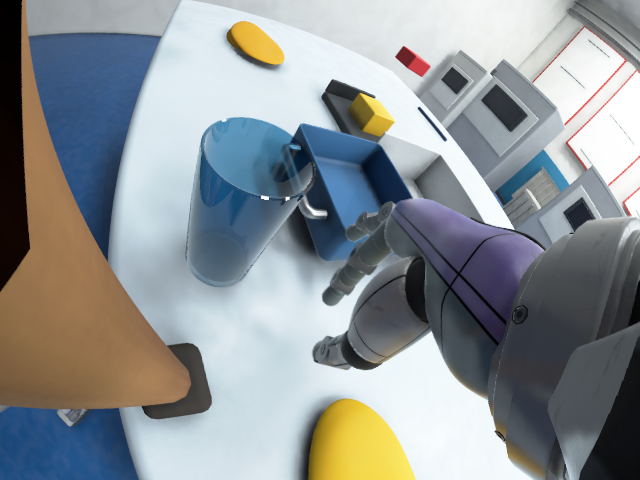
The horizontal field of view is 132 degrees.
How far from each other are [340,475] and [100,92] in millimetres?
2022

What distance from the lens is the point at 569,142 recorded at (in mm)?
2675

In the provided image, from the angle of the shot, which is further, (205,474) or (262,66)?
(262,66)

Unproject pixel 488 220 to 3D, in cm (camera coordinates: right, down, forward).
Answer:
(44.0, -5.1, 63.2)

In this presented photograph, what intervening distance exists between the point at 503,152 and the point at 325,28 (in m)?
2.392

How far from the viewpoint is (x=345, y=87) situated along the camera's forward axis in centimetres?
50.5

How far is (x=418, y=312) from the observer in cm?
8.5

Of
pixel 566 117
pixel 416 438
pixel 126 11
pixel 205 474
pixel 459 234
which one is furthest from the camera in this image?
pixel 566 117

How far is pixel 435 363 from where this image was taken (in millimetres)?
284

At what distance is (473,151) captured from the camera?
2.943 meters

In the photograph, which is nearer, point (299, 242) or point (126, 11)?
point (299, 242)

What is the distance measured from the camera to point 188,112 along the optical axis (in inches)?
12.24

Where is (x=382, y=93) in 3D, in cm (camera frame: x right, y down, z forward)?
(19.7, -46.1, 77.5)

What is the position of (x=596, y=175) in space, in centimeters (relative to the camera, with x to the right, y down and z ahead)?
(277.2, -64.7, 173.8)

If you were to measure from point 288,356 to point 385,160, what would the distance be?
27.9cm

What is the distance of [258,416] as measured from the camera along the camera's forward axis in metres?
0.173

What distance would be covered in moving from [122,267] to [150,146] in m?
0.147

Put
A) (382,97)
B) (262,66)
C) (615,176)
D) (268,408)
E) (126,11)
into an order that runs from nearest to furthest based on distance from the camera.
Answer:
1. (268,408)
2. (262,66)
3. (382,97)
4. (126,11)
5. (615,176)

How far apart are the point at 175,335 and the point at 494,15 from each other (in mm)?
4480

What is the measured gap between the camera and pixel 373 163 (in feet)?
1.257

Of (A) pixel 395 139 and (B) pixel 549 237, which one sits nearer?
(A) pixel 395 139

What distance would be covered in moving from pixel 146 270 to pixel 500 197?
4.761 m

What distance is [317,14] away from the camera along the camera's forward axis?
2137 mm
